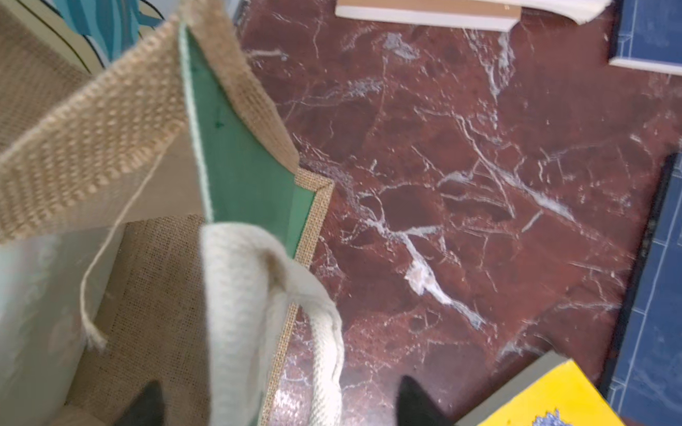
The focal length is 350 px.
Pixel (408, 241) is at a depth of 29.7 centimeters.
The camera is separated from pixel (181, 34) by 6.5 centimeters.
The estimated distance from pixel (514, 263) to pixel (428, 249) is 6.5 centimeters.
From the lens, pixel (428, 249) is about 29.8 centimeters away.
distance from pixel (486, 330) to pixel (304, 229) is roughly 15.8 centimeters
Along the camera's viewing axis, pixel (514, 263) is 30.3 centimeters out.
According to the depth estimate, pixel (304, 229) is 28.6 centimeters from the camera.
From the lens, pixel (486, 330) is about 29.8 centimeters away.
